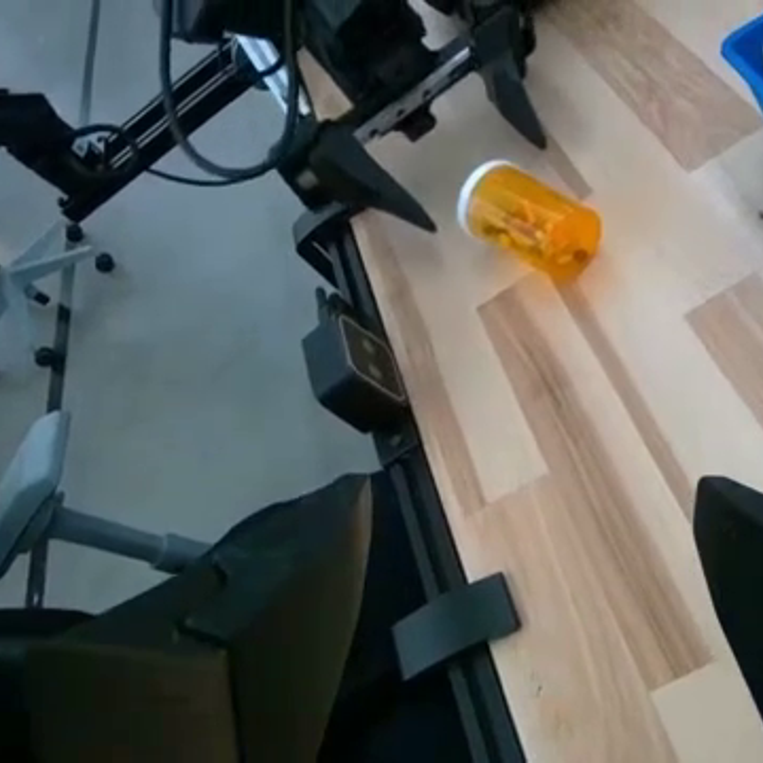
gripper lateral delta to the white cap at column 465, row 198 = Left: 0.014 metres.
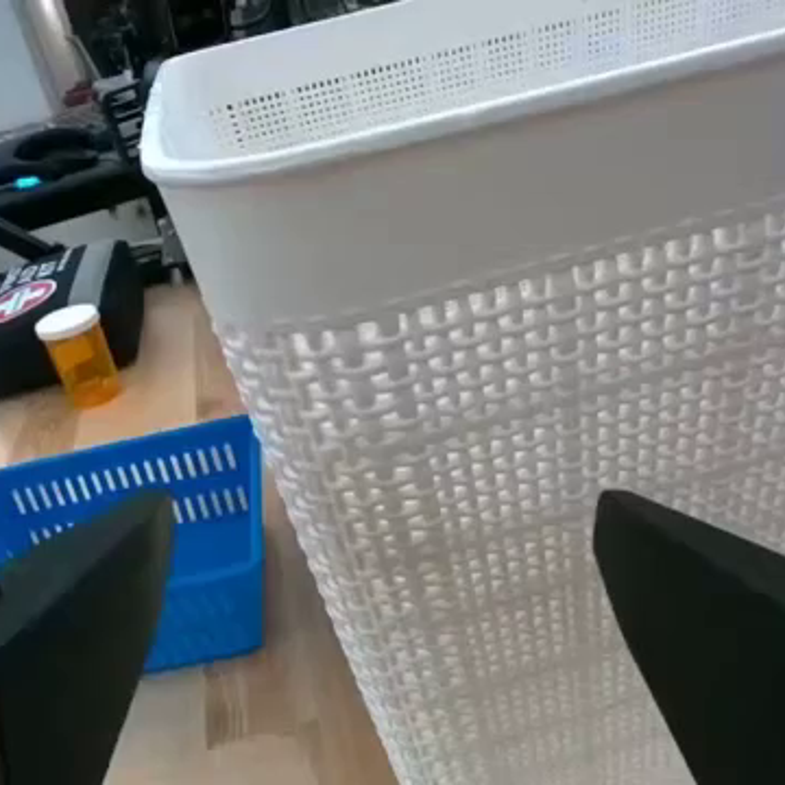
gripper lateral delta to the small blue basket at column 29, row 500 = Left: 0.161 metres.
